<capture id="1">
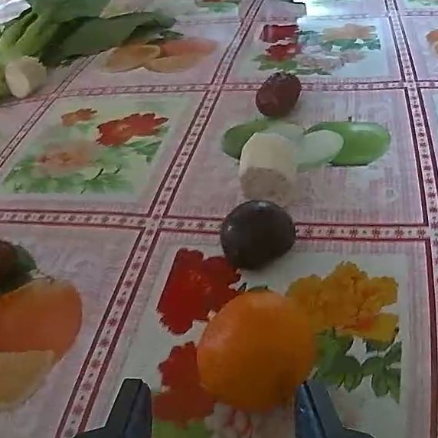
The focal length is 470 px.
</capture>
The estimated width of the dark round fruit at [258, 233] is 2.9 centimetres.
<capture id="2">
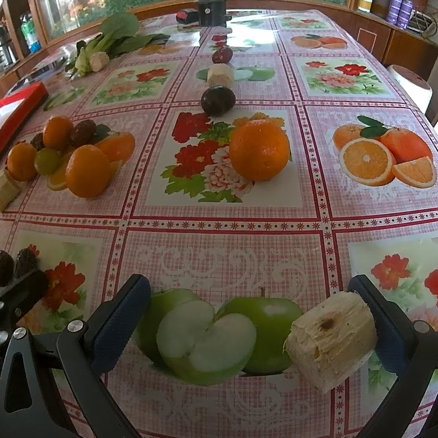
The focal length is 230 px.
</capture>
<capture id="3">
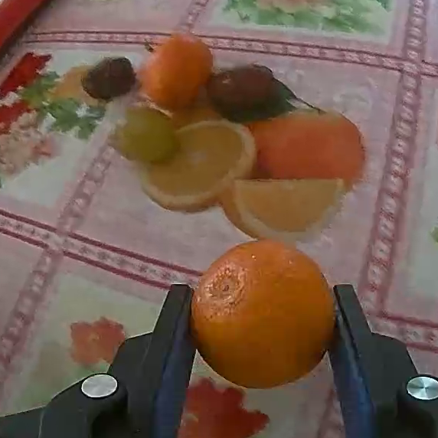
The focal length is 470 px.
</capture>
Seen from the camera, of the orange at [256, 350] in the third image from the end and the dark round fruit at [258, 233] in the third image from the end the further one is the dark round fruit.
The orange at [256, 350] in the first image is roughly 3.5 centimetres across.
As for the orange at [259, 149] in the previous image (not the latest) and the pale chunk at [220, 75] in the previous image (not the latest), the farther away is the pale chunk.
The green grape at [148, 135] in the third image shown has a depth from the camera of 18.6 centimetres.
